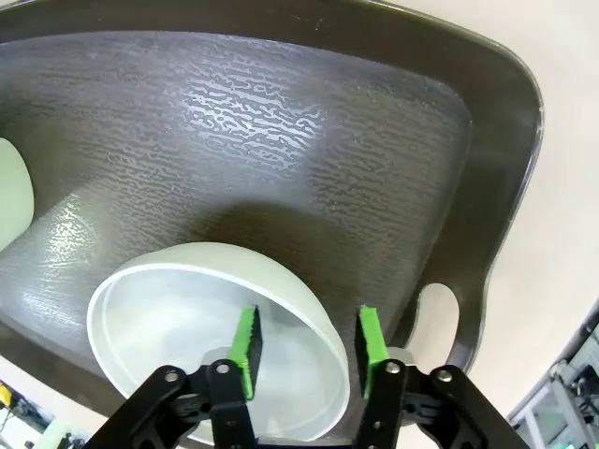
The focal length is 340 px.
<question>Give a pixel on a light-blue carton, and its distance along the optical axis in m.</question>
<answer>Not in frame.</answer>
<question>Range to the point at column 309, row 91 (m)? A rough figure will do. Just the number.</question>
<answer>0.12</answer>
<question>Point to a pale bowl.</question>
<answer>column 188, row 319</answer>
